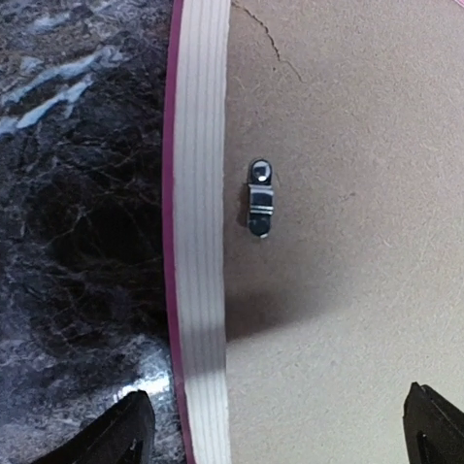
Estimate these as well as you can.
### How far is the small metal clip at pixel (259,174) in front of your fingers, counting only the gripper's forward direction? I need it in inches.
1.7

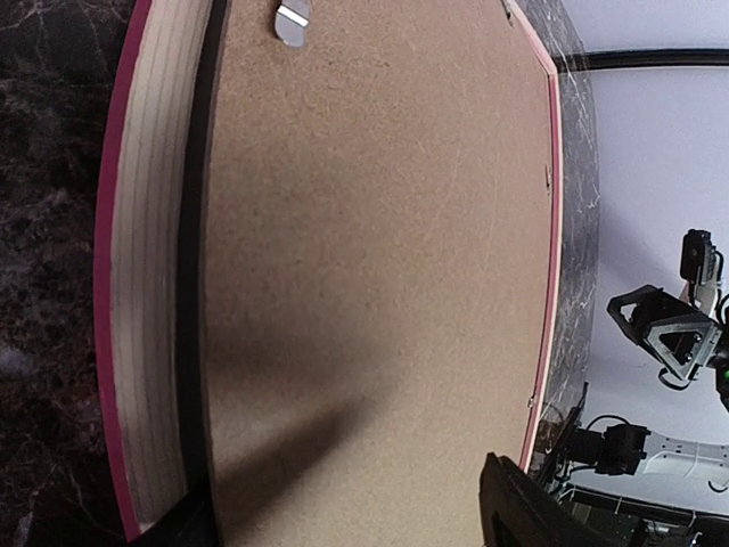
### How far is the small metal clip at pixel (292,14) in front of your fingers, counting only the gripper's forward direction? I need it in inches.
1.7

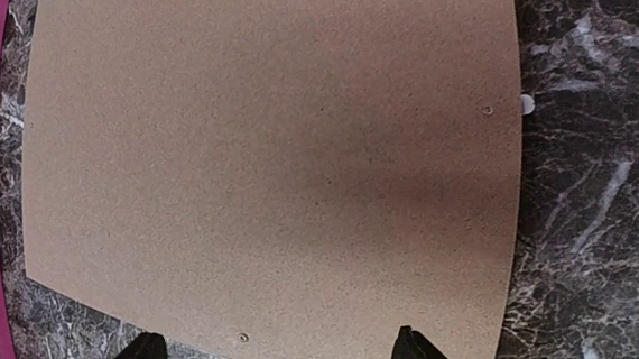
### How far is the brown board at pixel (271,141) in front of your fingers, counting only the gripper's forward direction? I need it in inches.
3.4

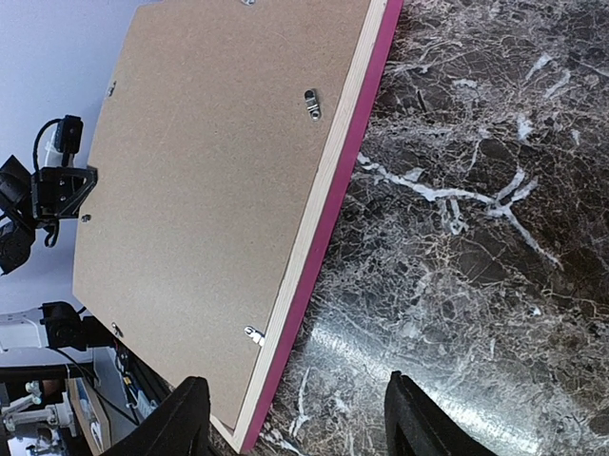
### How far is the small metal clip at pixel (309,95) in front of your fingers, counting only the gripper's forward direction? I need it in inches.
7.0

